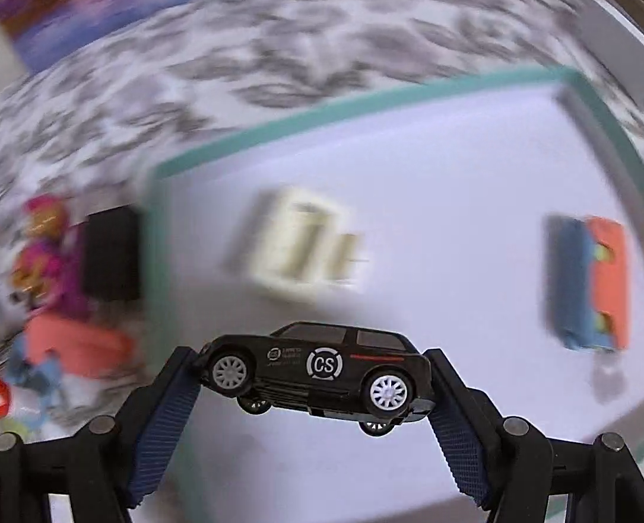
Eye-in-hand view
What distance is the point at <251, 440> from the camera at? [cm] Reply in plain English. The point at <251, 440> sits about 16.5 centimetres away.
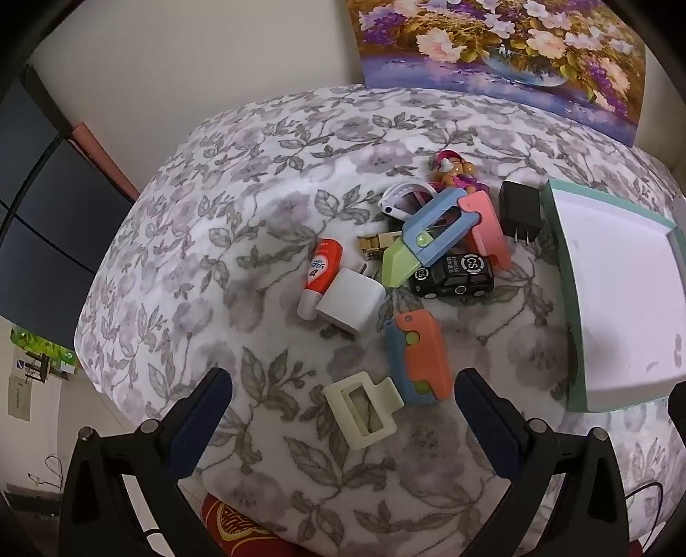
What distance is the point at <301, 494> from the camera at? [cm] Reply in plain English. The point at <301, 494> sits about 17.0 centimetres away.
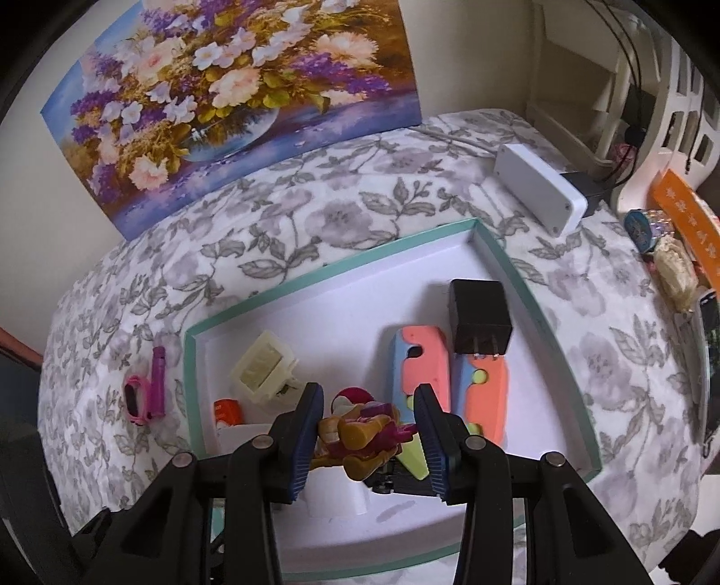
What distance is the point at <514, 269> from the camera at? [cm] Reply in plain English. The point at <514, 269> sits about 19.3 centimetres away.
